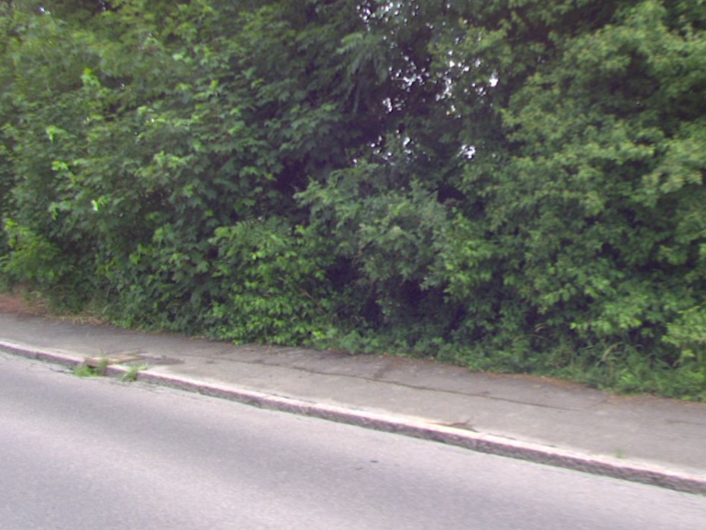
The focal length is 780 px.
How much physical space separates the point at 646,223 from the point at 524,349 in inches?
72.9

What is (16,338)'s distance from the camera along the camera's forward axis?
11839mm

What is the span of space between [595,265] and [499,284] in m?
1.32

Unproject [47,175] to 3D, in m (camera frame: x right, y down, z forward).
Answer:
(-5.09, -1.45, 13.13)

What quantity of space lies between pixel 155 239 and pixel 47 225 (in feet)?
10.8

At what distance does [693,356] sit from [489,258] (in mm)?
2164

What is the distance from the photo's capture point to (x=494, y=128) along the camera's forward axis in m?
8.23

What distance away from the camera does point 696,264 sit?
708cm

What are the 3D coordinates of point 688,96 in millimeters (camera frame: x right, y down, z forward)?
(3123, -1519, 7040)

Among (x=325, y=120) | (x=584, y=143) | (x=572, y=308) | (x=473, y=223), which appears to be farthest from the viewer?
(x=325, y=120)

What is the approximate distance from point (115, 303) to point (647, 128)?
30.9 feet

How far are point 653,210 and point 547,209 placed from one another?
3.20 ft

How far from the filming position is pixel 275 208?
10713mm

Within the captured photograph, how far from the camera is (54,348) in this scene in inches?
418

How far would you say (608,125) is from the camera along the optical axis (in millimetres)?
6954

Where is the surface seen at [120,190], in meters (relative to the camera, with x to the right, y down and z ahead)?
(-3.36, -1.05, 11.32)

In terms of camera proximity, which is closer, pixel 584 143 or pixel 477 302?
pixel 584 143

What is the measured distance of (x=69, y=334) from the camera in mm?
11911

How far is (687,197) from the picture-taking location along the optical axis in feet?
22.5

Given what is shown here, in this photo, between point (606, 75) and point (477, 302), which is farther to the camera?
point (477, 302)

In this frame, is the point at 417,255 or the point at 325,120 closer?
the point at 417,255

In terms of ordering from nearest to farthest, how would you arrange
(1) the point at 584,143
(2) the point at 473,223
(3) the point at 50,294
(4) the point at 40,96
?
1. (1) the point at 584,143
2. (2) the point at 473,223
3. (3) the point at 50,294
4. (4) the point at 40,96

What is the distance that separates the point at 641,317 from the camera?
7282 mm
